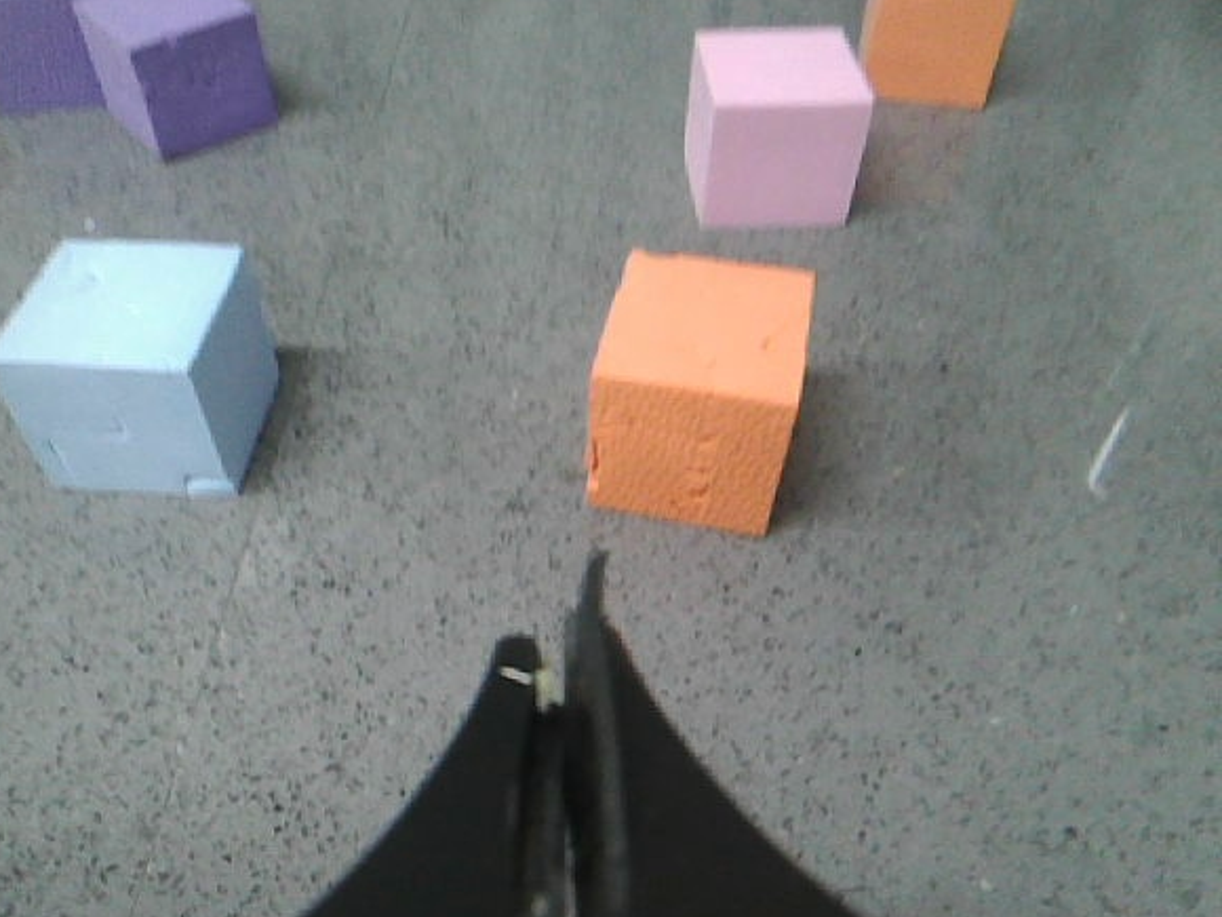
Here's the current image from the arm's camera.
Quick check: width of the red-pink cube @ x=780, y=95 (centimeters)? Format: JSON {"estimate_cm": 7.5}
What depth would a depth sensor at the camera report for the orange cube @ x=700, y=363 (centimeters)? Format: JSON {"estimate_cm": 29.8}
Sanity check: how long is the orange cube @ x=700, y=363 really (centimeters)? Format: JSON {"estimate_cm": 8.3}
